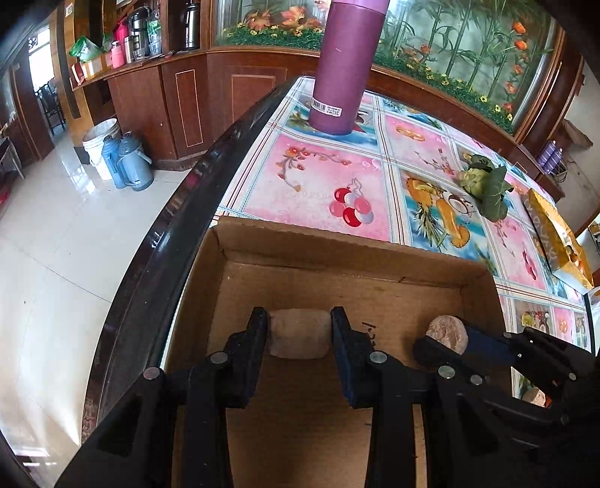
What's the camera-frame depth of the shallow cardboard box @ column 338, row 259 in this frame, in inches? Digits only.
5.5

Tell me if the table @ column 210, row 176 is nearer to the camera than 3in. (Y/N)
N

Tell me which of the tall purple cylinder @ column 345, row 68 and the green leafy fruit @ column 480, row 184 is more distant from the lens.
green leafy fruit

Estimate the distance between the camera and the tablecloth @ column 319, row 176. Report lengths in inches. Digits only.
8.4

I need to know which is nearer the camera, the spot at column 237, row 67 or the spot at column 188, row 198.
spot at column 188, row 198

